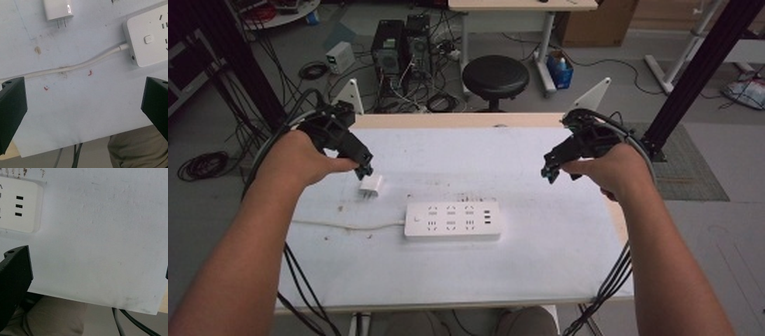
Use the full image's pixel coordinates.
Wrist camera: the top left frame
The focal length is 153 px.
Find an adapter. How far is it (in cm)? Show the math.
Position in the image: (59, 9)
Edge pixels: (45, 10), (71, 10)
Apparent size = 71 - 45 = 26 px
Actual size ≈ 4.7 cm
Depth = focal length * actual size / apparent size = 153 * 4.7 / 26 = 27.7 cm
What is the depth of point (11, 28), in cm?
29.3
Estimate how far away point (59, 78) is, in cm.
31.0
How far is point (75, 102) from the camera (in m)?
0.32
